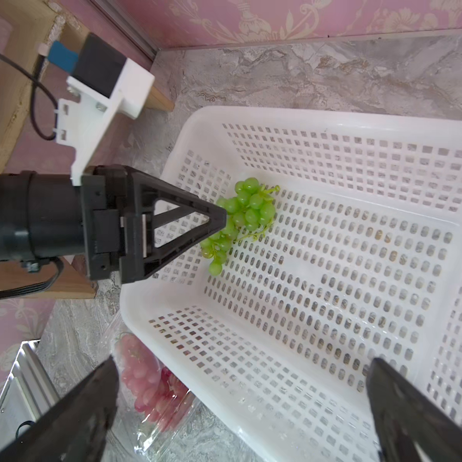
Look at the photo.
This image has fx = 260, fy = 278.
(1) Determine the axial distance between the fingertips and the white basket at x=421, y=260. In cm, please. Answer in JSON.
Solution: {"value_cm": 15.6}
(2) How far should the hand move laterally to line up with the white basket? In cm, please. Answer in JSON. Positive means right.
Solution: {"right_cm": 18.0}
